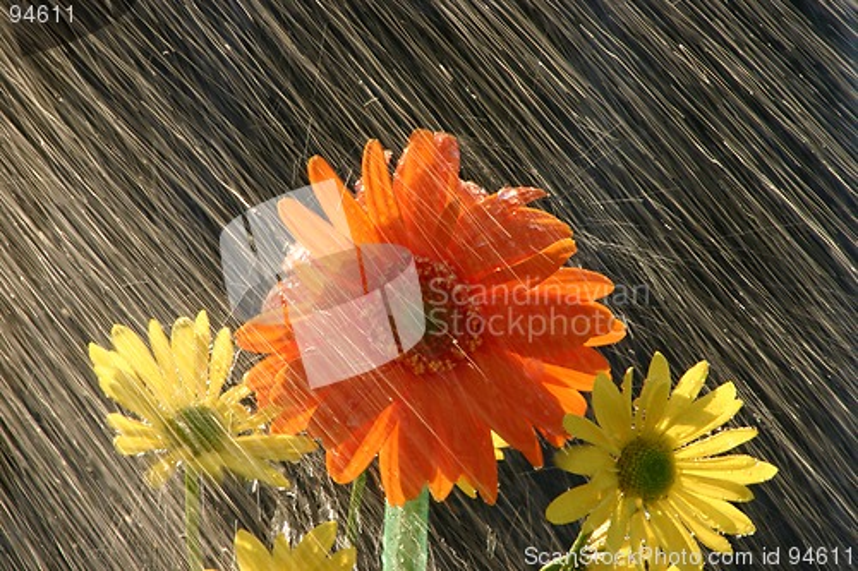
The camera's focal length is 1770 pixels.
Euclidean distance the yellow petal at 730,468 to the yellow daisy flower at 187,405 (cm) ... 14.9
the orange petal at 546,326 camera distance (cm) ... 46.8
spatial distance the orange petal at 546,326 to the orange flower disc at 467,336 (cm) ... 2.2
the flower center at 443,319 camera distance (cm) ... 47.9
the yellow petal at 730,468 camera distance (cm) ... 48.6
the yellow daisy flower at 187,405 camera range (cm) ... 47.8
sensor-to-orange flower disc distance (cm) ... 47.4
